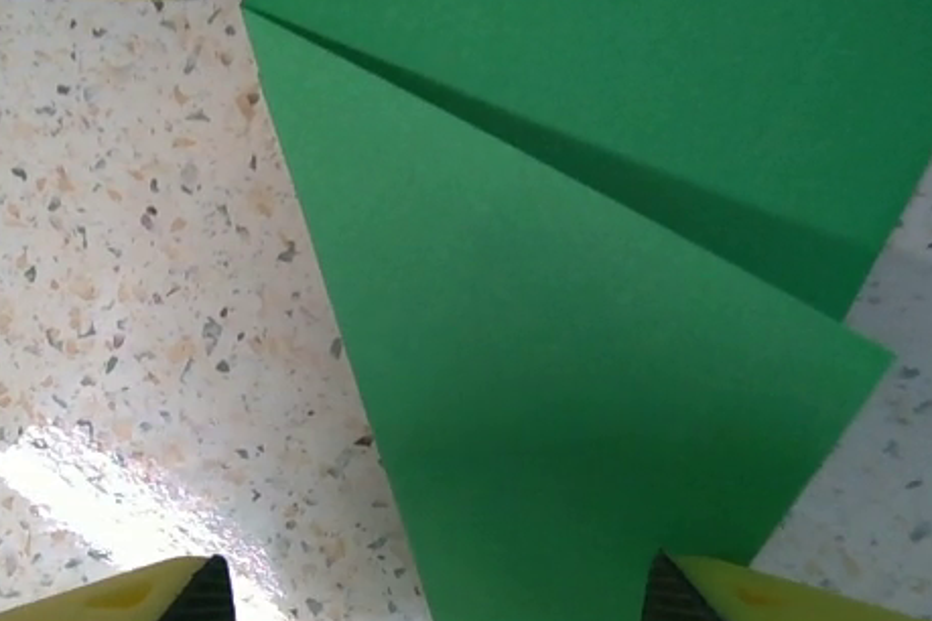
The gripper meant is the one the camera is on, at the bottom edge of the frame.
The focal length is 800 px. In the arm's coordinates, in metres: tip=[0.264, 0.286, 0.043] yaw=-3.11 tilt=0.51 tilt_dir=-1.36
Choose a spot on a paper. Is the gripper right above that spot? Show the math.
Paper: pixel (587, 396)
Where the gripper would land: (452, 551)
Offset right in the image ≈ 0.019 m
Offset up in the image ≈ 0.021 m
Image right, in the arm's axes = (cos(yaw), sin(yaw)) = (cos(-3.11), sin(-3.11)) = (-1.000, -0.032)
Image up, in the arm's axes = (-sin(yaw), cos(yaw)) = (0.032, -1.000)
Move = offset right × image right + offset up × image up = 0.019 × (-1.000, -0.032) + 0.021 × (0.032, -1.000) = (-0.018, -0.022) m
Target = tip + move = (0.264, 0.286) + (-0.018, -0.022) = (0.246, 0.264) m
Distance to move = √((-0.018)² + (-0.022)²) = 0.028 m
Lined up (within 0.02 m)? 0.028 ≥ 0.02, so no
